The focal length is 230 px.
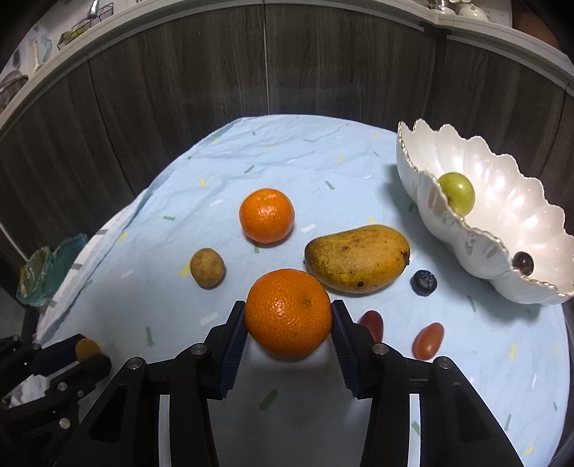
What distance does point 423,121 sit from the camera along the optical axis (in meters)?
0.24

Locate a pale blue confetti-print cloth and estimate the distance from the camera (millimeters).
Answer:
(322, 151), 294 millimeters

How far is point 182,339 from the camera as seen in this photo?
0.13 m

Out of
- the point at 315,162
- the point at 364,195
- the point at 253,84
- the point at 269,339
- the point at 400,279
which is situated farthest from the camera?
the point at 253,84

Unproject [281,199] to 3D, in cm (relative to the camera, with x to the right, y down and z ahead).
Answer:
(-0.5, -2.6, 17.4)

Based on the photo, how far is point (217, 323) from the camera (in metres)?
0.14

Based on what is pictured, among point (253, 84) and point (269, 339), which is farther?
point (253, 84)

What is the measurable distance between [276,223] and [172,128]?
43.1cm

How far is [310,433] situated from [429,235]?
0.20 meters

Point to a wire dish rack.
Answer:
(86, 21)

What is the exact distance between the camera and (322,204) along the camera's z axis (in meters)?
0.22

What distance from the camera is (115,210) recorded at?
52.6 centimetres

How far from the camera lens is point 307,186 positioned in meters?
0.24

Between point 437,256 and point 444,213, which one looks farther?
point 437,256

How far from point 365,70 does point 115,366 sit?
644mm

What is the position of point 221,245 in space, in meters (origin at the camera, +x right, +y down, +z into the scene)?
(-0.055, 0.010, 0.184)

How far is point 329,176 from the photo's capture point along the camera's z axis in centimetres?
25.1

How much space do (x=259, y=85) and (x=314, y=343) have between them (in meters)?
0.49

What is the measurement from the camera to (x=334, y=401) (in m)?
0.10
